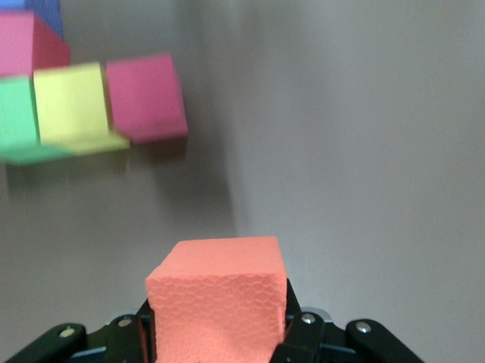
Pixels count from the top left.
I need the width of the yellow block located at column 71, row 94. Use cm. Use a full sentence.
The real width of the yellow block located at column 71, row 94 is roughly 6 centimetres.
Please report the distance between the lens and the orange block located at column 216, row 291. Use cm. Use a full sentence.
The camera is separated from the orange block located at column 216, row 291 by 12 centimetres.
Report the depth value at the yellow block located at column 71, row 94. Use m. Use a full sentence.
The z-distance from the camera to the yellow block located at column 71, row 94 is 0.25 metres.
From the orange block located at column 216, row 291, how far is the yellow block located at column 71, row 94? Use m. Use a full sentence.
The straight-line distance between the orange block located at column 216, row 291 and the yellow block located at column 71, row 94 is 0.23 metres.
